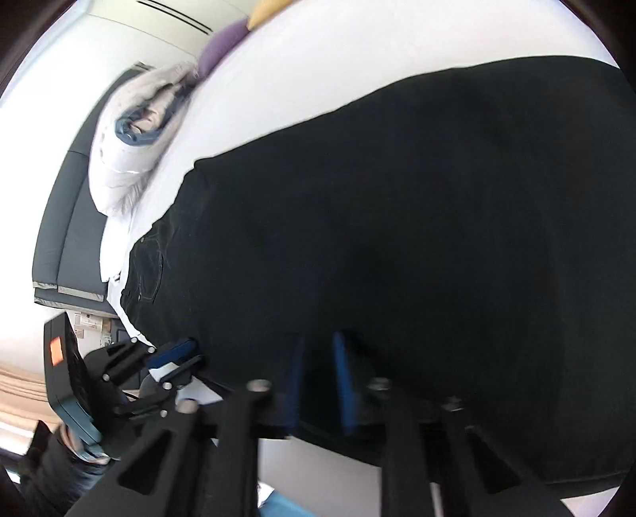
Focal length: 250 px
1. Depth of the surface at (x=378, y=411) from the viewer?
The surface at (x=378, y=411) is at a depth of 6 centimetres.
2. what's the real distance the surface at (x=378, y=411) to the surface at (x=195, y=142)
In the real scene, the surface at (x=378, y=411) and the surface at (x=195, y=142) are separated by 59 centimetres, point to point.
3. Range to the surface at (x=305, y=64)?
The camera depth at the surface at (x=305, y=64) is 24 centimetres.
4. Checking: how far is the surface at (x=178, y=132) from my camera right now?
From the viewpoint of this photo, the surface at (x=178, y=132) is 66 centimetres away.
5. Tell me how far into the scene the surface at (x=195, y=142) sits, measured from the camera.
The distance between the lens and the surface at (x=195, y=142) is 45 centimetres.
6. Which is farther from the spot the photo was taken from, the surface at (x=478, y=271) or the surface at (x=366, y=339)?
For the surface at (x=478, y=271) versus the surface at (x=366, y=339), the deeper object is the surface at (x=366, y=339).
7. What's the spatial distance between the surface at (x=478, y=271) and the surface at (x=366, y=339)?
Measured in 3D, the distance from the surface at (x=478, y=271) to the surface at (x=366, y=339) is 7 centimetres.
